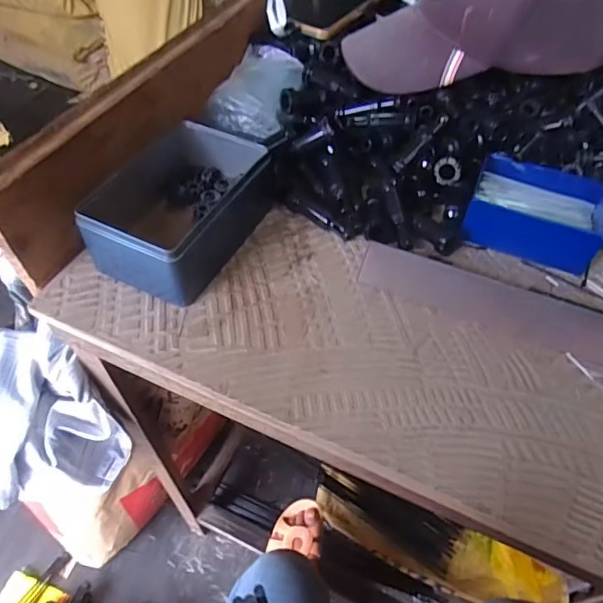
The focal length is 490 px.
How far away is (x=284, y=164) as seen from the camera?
19.27 inches

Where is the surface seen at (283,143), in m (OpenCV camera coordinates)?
(-0.017, -0.156, 0.489)

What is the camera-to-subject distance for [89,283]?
408mm

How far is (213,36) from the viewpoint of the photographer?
1.637 ft

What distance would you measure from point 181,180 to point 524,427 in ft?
1.17

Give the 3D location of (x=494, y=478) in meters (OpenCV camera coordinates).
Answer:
(0.125, 0.114, 0.319)

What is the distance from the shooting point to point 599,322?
38.1 cm

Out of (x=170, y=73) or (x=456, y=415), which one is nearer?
(x=456, y=415)

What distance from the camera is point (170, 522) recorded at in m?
1.03

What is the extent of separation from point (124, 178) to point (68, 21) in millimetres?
1831

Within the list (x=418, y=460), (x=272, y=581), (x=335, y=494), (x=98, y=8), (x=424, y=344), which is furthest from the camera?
(x=98, y=8)

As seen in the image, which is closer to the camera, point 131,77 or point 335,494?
point 131,77

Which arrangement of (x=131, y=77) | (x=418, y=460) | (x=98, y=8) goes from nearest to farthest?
(x=418, y=460) < (x=131, y=77) < (x=98, y=8)

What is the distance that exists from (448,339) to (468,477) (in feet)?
0.35

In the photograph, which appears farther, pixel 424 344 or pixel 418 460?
pixel 424 344

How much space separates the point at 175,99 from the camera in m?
0.48

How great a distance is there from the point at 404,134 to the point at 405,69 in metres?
0.06

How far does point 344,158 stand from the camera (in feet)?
1.60

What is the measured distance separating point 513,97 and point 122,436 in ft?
1.81

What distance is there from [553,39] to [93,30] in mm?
1940

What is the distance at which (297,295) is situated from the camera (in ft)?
1.33

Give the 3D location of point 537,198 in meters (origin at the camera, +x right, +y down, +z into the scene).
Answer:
(0.222, -0.097, 0.465)

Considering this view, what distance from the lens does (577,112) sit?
468mm
